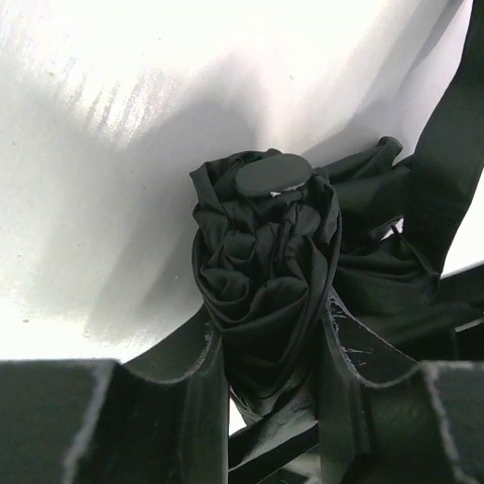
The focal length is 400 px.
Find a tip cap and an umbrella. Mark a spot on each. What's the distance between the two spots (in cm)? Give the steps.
Tip cap: pixel (272, 173), depth ≈ 11.4 cm
Umbrella: pixel (264, 262), depth ≈ 10.8 cm
Difference across the image ≈ 2.6 cm
Depth difference = 11.4 - 10.8 = 0.6 cm
Distance = sqrt(difference across the image^2 + depth difference^2) = sqrt(2.6^2 + 0.6^2) = 2.7 cm
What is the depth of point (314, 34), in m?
0.133
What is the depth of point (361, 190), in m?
0.166
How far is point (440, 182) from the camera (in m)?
0.170
